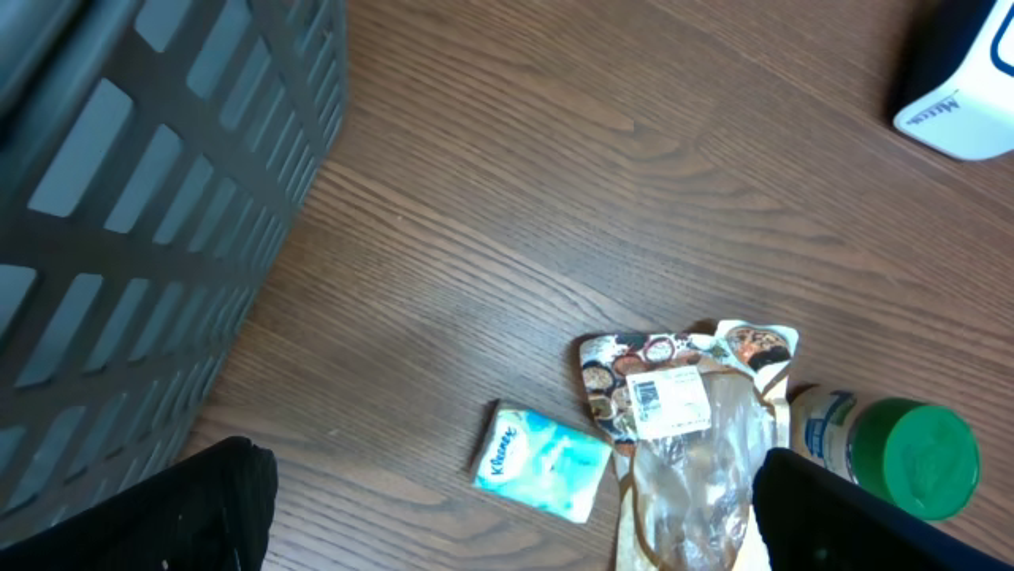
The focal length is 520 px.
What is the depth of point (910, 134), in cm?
39.8
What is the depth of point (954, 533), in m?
0.389
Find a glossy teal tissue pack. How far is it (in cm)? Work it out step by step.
Pixel: (541, 460)
Endpoints: (485, 442), (598, 482)
Size in the image = sqrt((598 - 485)^2 + (482 - 442)^2) = 120 px
Real size: about 7.5 cm
Depth = focal length * real size / size in the image = 520 * 7.5 / 120 = 32.5 cm
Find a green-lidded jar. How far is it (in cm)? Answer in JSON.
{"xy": [895, 443], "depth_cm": 28.8}
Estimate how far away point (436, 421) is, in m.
0.330
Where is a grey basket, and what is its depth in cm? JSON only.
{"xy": [175, 102], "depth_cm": 12.7}
